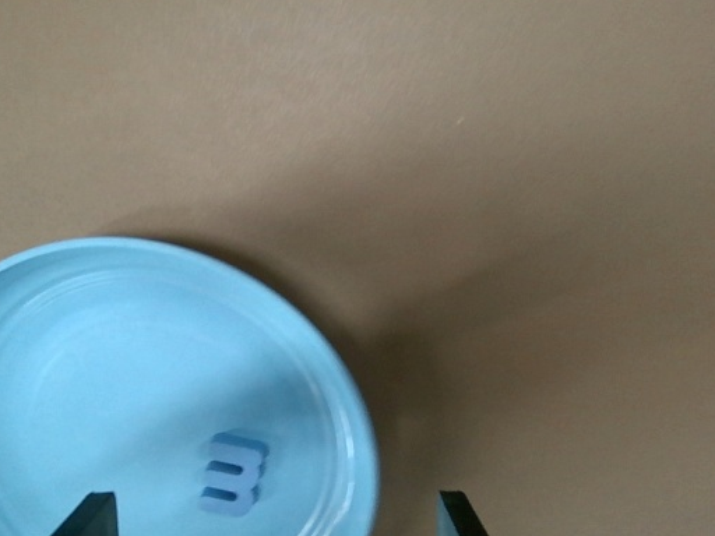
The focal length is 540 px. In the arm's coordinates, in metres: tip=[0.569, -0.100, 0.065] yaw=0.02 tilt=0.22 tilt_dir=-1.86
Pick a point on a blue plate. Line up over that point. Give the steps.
Blue plate: at (133, 369)
Where the gripper would land: (297, 407)
Offset right in the image ≈ -0.069 m
Offset up in the image ≈ 0.014 m
Image right, in the arm's axes = (cos(yaw), sin(yaw)) = (cos(0.02), sin(0.02)) = (1.000, 0.020)
Image up, in the arm's axes = (-sin(yaw), cos(yaw)) = (-0.020, 1.000)
Move = offset right × image right + offset up × image up = -0.069 × (1.000, 0.020) + 0.014 × (-0.020, 1.000) = (-0.069, 0.013) m
Target = tip + move = (0.569, -0.100) + (-0.069, 0.013) = (0.500, -0.087) m
Length of the move = √((-0.069)² + 0.013²) = 0.070 m
Lined up already (within 0.02 m)? 0.070 ≥ 0.02, so no
